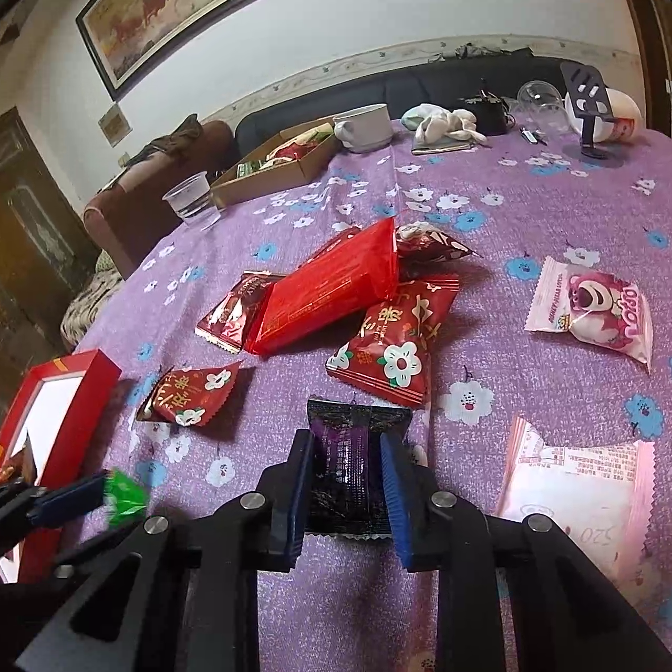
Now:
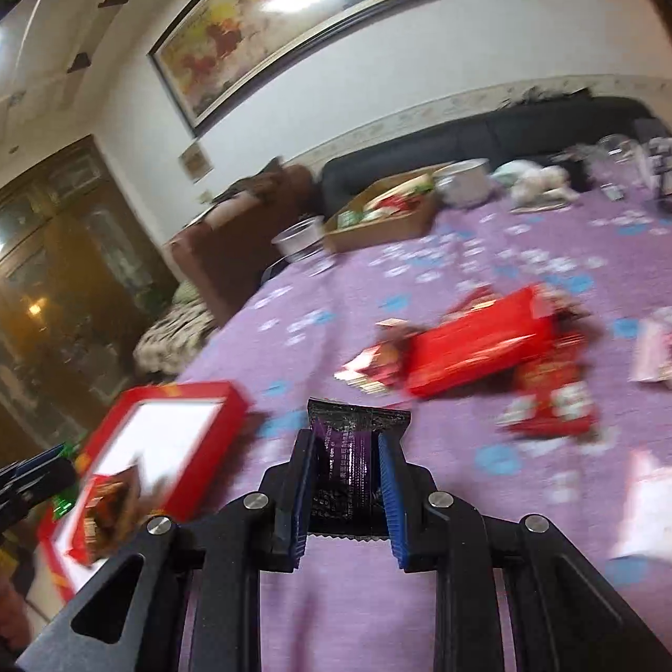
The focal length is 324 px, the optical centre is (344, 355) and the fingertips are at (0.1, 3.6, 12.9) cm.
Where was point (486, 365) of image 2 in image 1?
[325, 313]
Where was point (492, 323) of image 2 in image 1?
[340, 264]
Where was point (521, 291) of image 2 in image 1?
[377, 224]
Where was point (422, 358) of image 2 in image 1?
[268, 308]
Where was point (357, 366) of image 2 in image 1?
[210, 322]
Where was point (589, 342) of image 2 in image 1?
[473, 284]
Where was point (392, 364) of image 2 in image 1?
[242, 317]
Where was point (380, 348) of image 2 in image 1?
[233, 300]
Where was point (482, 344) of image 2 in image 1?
[324, 288]
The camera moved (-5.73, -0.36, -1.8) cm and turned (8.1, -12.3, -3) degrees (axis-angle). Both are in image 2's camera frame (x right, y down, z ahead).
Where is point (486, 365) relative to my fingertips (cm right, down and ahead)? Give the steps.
Match in image 1: (325, 313)
Lens distortion: too large to triangulate
Depth by eye ≈ 17.7 cm
Right of the camera ≈ 8.3 cm
Down from the camera ≈ 0.6 cm
From the fingertips = (right, down, depth) - fingertips = (8.3, 0.6, 17.7) - (0.1, 3.6, 12.9) = (8.2, -3.0, 4.8) cm
Would closing now pinch that exact spot? no
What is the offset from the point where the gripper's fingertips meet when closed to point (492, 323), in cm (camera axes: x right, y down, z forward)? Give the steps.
Match in image 1: (340, 264)
Lens distortion: too large to triangulate
Depth by eye ≈ 18.6 cm
Right of the camera ≈ 9.2 cm
Down from the camera ≈ -2.0 cm
From the fingertips = (right, down, depth) - fingertips = (9.2, -2.0, 18.6) - (0.1, 3.6, 12.9) = (9.1, -5.6, 5.7) cm
Would closing now pinch that exact spot? no
